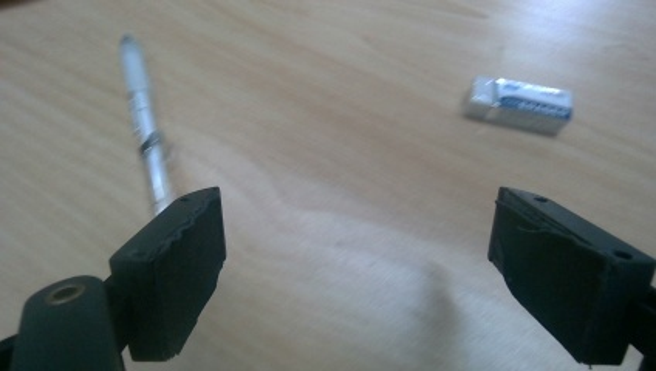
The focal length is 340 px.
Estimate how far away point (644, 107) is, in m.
0.163
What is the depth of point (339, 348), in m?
0.117
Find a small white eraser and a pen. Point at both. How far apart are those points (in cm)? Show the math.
Small white eraser: at (520, 104), depth ≈ 15.2 cm
Pen: at (149, 135), depth ≈ 15.2 cm
Offset in the image plane ≈ 16.9 cm
Depth offset = 15.2 − 15.2 = 0.0 cm
Distance = √(offset in the image plane² + depth offset²) = √(16.9² + 0.0²) = 16.9 cm
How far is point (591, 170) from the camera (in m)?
0.148
